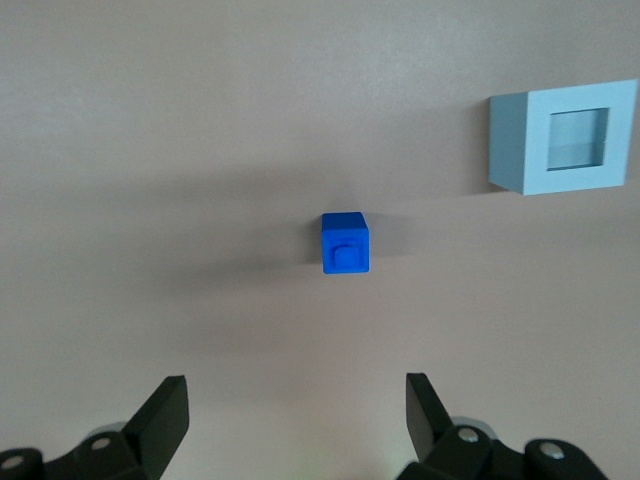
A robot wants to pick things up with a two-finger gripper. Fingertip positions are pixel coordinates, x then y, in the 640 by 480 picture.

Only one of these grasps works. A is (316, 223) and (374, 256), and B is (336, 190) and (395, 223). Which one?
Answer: A

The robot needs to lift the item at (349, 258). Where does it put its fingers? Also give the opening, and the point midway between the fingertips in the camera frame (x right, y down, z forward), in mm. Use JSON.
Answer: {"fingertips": [[312, 243], [375, 243]], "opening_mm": 67, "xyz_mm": [21, 3, 406]}

